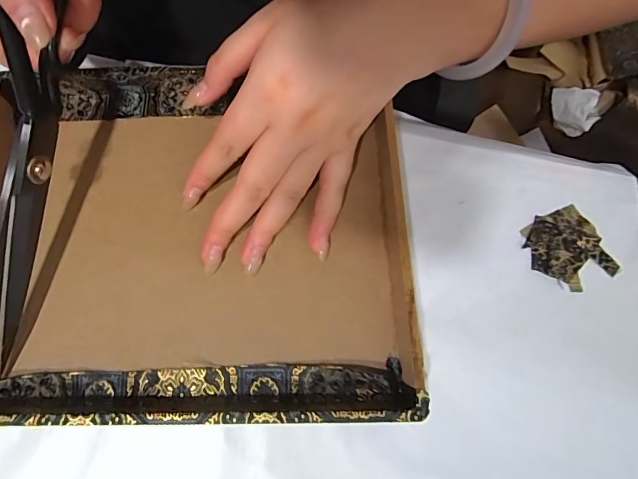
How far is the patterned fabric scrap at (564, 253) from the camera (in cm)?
25.7
